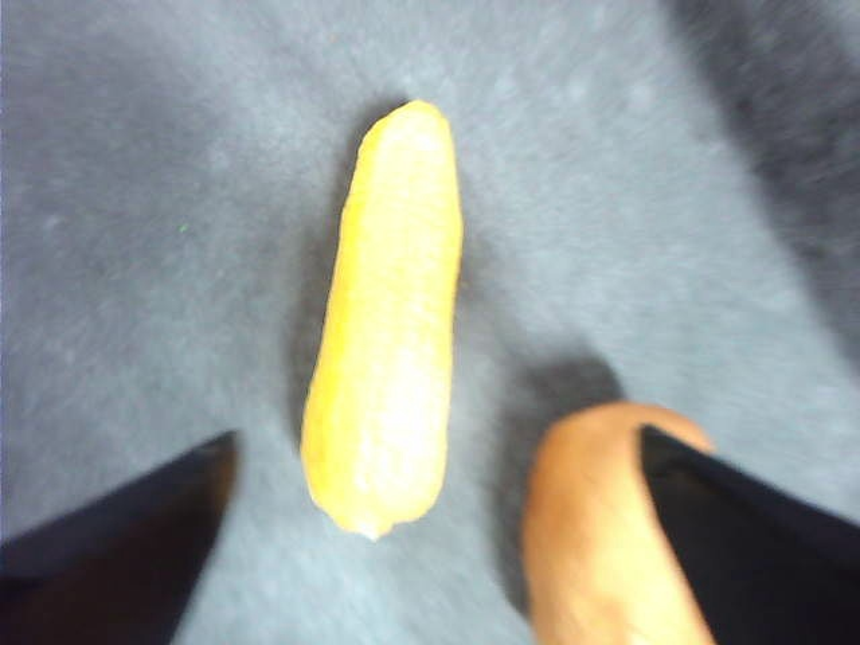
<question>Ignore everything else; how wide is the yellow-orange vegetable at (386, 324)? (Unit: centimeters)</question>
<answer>3.9</answer>
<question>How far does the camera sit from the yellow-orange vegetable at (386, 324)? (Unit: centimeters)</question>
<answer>17.7</answer>
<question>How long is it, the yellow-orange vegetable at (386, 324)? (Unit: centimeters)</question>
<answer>13.4</answer>
